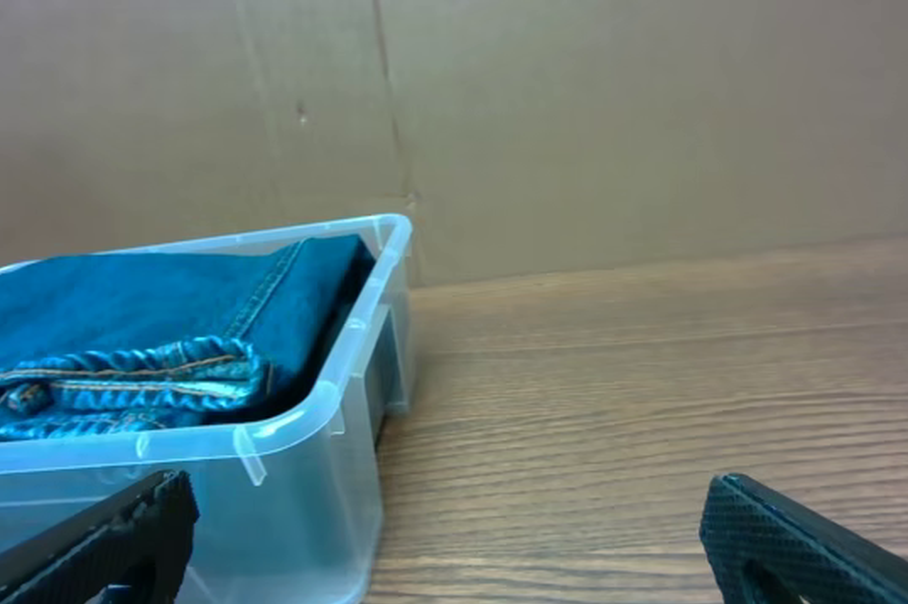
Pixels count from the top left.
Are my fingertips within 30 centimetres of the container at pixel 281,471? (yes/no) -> yes
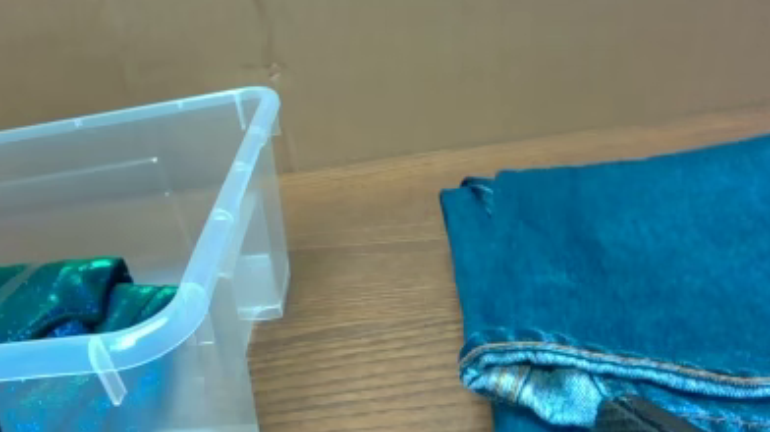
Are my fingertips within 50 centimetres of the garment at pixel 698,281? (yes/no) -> yes
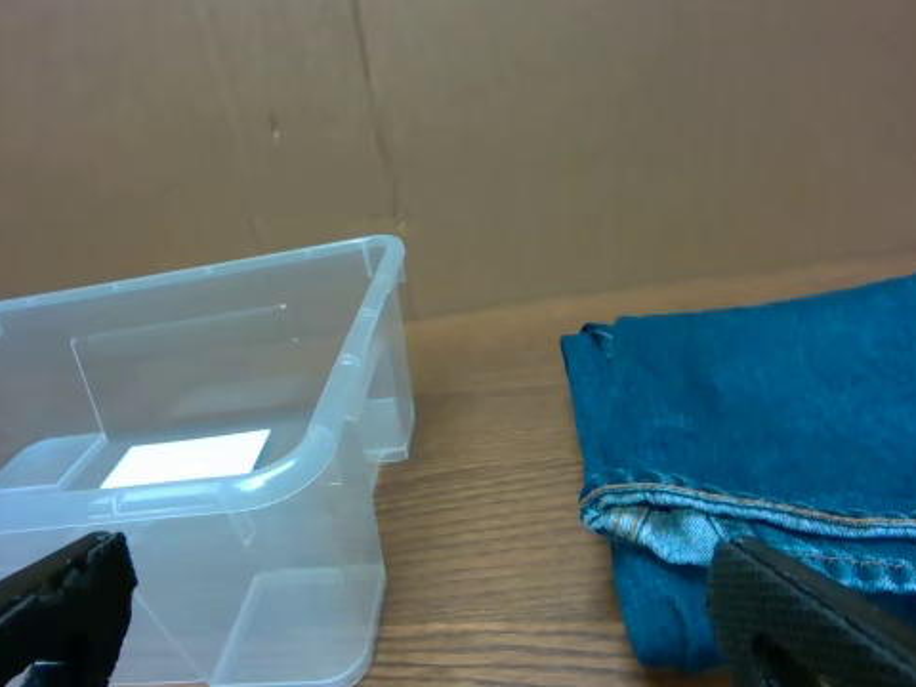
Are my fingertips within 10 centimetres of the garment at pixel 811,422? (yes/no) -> no
